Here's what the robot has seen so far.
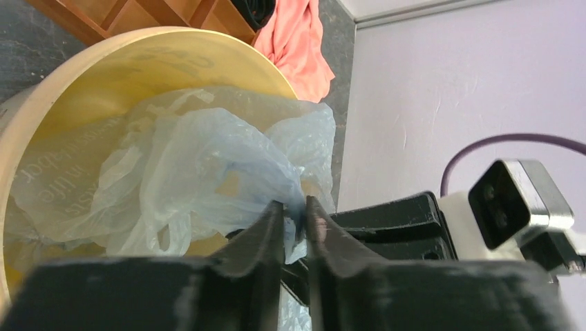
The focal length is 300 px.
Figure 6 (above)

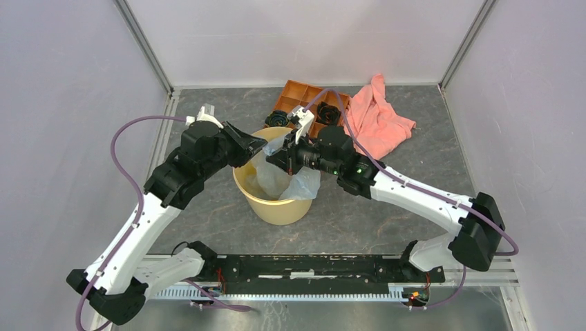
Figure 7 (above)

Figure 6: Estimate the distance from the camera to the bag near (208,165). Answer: about 6 inches
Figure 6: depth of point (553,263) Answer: about 6 inches
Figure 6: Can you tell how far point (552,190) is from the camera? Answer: about 6 inches
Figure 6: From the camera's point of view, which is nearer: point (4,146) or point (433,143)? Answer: point (4,146)
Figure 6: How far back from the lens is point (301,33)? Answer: about 24 inches
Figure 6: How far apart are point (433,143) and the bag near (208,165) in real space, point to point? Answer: about 29 inches
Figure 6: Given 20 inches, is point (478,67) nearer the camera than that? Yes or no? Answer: no
